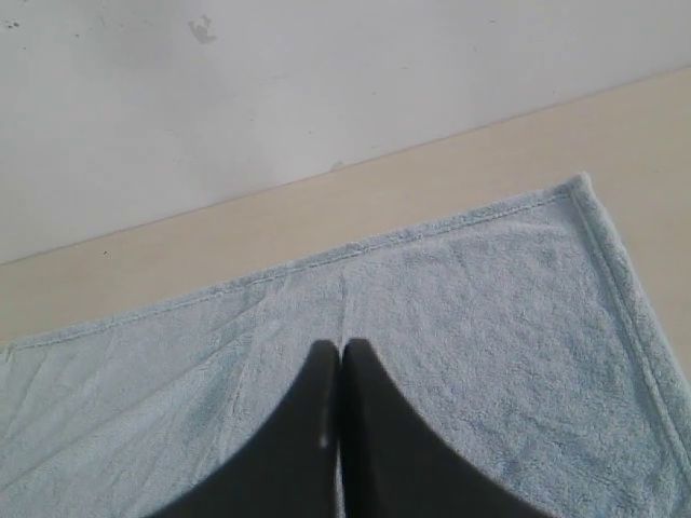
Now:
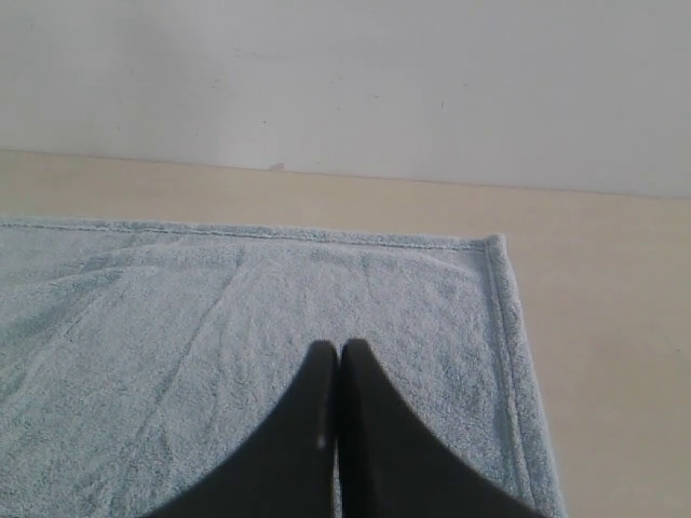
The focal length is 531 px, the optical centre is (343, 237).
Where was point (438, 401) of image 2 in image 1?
[576, 390]
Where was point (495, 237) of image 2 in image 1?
[578, 179]
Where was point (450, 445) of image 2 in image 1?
[600, 434]
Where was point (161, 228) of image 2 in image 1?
[265, 277]
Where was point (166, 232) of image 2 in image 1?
[271, 280]
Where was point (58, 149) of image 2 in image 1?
[147, 220]
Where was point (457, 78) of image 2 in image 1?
[483, 21]
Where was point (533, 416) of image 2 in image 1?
[672, 380]
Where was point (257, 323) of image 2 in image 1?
[383, 353]
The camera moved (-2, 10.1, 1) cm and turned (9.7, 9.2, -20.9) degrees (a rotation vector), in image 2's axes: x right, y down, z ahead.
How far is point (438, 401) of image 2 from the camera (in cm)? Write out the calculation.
In image 1: (576, 390)
Lens distortion: small
Corrected for the turn = (576, 390) rotated by (-9.7, -9.2, 20.9) degrees = (409, 544)
Disparity in y = 544 - 401 = 143 px
Pixels from centre = 544 - 237 = 307 px
Depth = (focal length * move down - pixels from centre * move ahead) / disparity = (531 * 10.1 - 307 * 1) / 143 = (5363.1 - 307) / 143 = 5056.1 / 143 = 35.4 cm
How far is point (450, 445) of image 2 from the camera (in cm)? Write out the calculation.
In image 1: (600, 434)
Lens distortion: small
Corrected for the turn = (600, 434) rotated by (-9.7, -9.2, 20.9) degrees = (417, 598)
Disparity in y = 598 - 445 = 153 px
Pixels from centre = 598 - 237 = 361 px
Depth = (focal length * move down - pixels from centre * move ahead) / disparity = (531 * 10.1 - 361 * 1) / 153 = (5363.1 - 361) / 153 = 5002.1 / 153 = 32.7 cm
